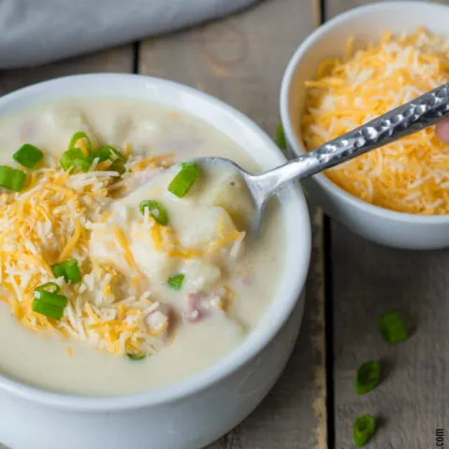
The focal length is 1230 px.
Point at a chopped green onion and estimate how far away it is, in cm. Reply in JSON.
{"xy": [367, 377], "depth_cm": 43.0}
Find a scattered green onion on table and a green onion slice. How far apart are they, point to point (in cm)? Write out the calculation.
Scattered green onion on table: pixel (393, 327), depth ≈ 43.8 cm
Green onion slice: pixel (111, 157), depth ≈ 40.3 cm
Gap in the image plane ≈ 11.3 cm
Depth gap = 43.8 − 40.3 = 3.5 cm
Total distance = √(gap in the image plane² + depth gap²) = √(11.3² + 3.5²) = 11.8 cm
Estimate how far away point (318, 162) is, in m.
0.398
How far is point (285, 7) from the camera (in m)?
0.531
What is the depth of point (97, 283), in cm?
37.0
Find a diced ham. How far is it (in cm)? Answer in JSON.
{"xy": [202, 306], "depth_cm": 37.3}
